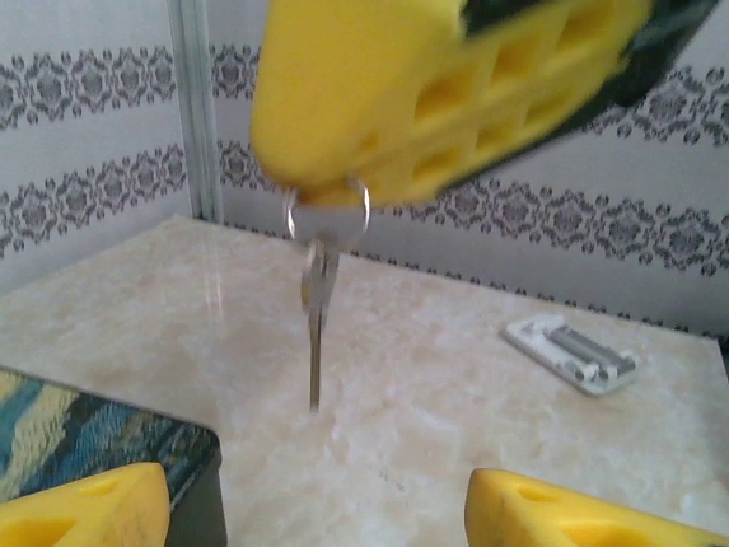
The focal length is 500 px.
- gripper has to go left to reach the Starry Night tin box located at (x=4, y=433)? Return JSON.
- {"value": true}
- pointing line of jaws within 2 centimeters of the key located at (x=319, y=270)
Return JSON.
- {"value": false}
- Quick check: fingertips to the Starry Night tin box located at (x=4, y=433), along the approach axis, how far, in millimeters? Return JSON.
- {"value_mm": 136}
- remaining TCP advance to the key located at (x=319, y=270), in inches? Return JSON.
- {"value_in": 0.9}
